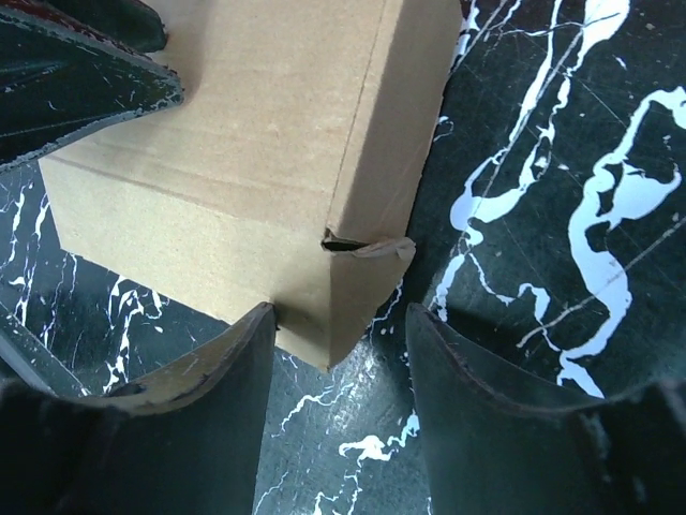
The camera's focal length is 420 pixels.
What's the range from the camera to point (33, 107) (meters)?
Looks like 0.130 m.
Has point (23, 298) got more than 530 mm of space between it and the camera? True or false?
False.
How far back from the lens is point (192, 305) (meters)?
0.174 m or so.
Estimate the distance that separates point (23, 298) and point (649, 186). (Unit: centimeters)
~37.5 cm
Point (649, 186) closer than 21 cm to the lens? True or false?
True.
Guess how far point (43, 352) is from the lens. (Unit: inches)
It's about 11.3 in away.
